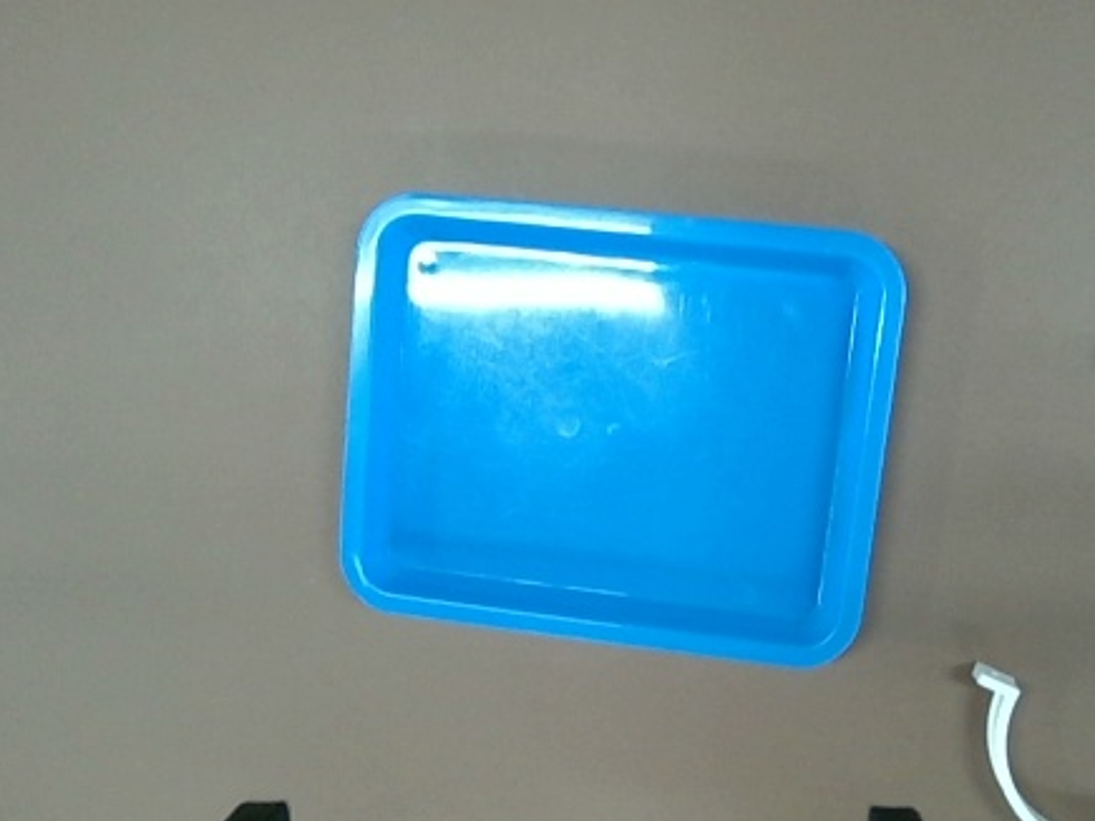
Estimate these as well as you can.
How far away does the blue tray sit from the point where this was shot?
~62.6 cm
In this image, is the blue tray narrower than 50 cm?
Yes
